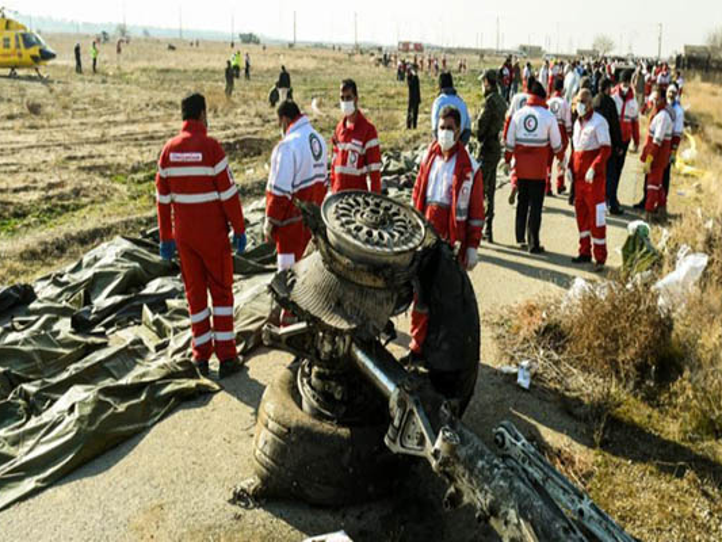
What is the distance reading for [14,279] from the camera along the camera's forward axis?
9074 millimetres

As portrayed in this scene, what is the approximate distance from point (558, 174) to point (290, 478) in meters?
9.81

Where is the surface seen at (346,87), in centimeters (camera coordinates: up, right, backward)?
(201, -16, -741)

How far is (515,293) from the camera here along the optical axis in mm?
7703

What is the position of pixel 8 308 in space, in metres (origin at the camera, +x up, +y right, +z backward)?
(-0.40, -3.74, -7.25)

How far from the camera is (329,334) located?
12.6ft

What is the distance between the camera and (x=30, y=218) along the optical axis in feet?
40.1

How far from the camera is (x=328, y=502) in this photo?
4.05 m

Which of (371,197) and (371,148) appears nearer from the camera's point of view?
(371,197)

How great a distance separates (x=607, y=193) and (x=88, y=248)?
825 cm

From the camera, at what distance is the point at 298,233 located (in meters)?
6.29

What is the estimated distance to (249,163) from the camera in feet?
56.4

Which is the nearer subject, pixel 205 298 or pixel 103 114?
pixel 205 298

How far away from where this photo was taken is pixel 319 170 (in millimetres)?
6416

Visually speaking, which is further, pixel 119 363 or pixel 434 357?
pixel 119 363

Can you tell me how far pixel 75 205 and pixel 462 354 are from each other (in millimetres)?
11011

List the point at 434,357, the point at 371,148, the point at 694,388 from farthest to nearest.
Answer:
the point at 371,148 > the point at 694,388 > the point at 434,357

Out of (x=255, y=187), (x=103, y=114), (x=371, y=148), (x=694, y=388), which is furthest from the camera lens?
(x=103, y=114)

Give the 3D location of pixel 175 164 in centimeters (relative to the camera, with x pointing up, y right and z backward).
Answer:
(87, -151, -553)

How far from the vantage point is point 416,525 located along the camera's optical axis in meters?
4.13

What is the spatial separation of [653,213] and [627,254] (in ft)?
11.9

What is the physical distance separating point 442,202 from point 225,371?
8.07 ft

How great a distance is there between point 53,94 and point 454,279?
32.1 metres
